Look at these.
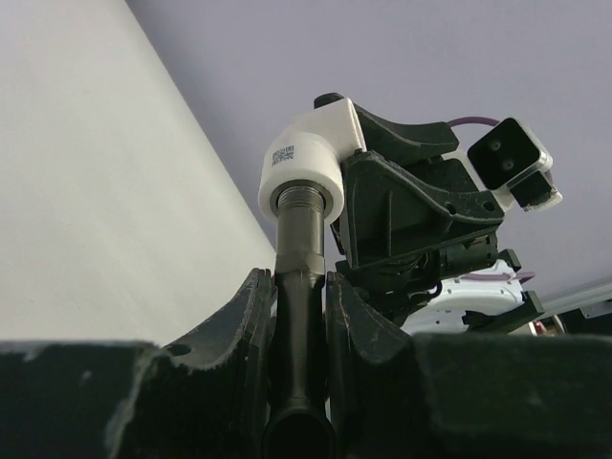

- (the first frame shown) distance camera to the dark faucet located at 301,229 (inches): 5.9
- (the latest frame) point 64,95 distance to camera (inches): 19.8
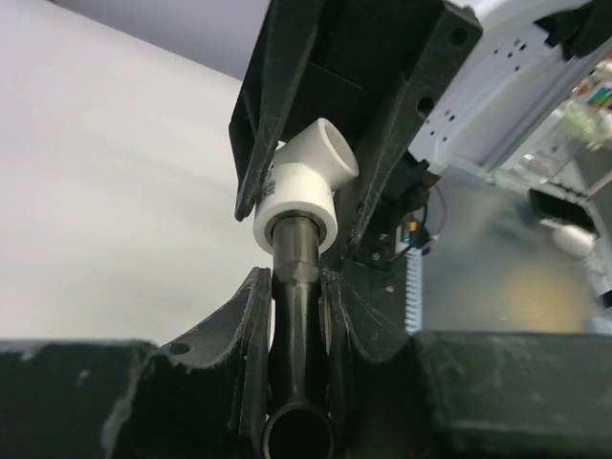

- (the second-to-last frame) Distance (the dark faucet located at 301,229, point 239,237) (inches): 23.4
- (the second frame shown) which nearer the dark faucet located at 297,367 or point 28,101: dark faucet located at 297,367
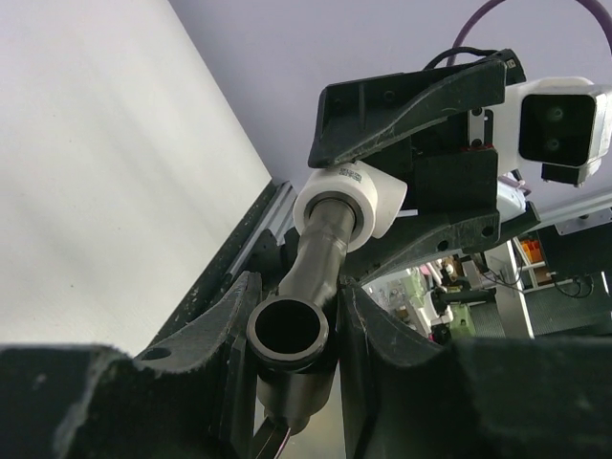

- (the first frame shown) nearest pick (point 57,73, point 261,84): point 57,73
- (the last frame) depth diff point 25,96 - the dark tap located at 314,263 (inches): 9.5
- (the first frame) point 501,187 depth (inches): 10.4
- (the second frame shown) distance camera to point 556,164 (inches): 33.6
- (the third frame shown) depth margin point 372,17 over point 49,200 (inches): 12.7
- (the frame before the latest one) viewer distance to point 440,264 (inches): 24.2
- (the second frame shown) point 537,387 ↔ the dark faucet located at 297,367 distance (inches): 3.5
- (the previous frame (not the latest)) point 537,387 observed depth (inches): 1.2
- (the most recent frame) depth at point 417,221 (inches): 9.4
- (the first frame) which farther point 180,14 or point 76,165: point 180,14
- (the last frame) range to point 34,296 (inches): 12.6
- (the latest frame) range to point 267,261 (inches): 24.2
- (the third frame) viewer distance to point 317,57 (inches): 28.8
